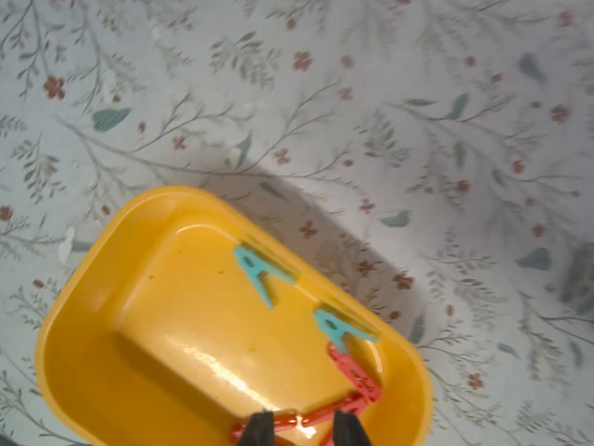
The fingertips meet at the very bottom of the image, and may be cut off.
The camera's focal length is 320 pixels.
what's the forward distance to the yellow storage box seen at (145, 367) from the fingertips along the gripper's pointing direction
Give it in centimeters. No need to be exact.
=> 13 cm
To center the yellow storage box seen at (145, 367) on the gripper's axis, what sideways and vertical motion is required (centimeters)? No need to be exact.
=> 13 cm left, 11 cm down
